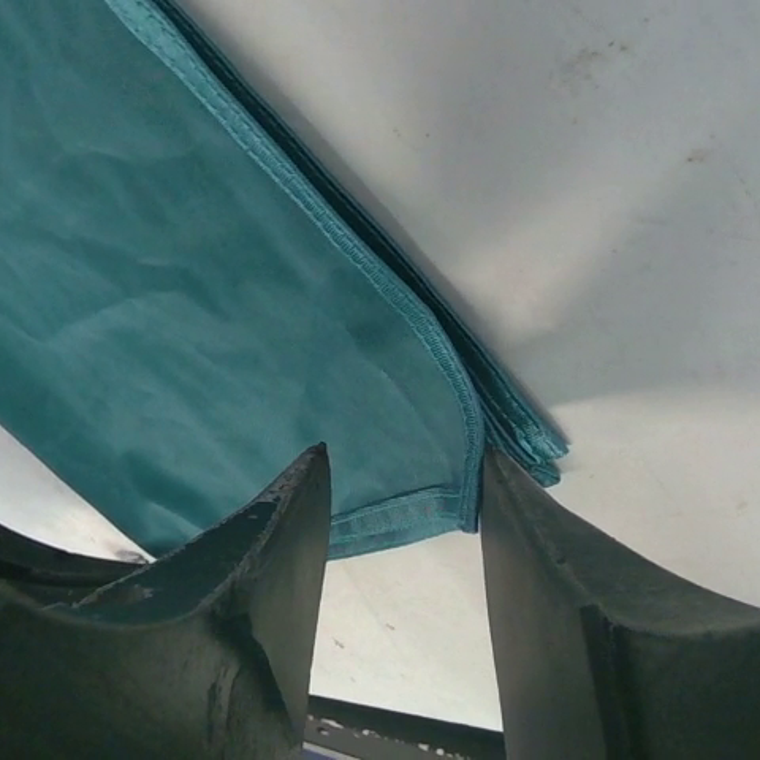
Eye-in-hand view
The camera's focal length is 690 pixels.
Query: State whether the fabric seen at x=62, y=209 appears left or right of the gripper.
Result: Left
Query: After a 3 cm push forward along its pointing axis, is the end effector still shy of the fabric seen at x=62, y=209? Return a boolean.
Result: True
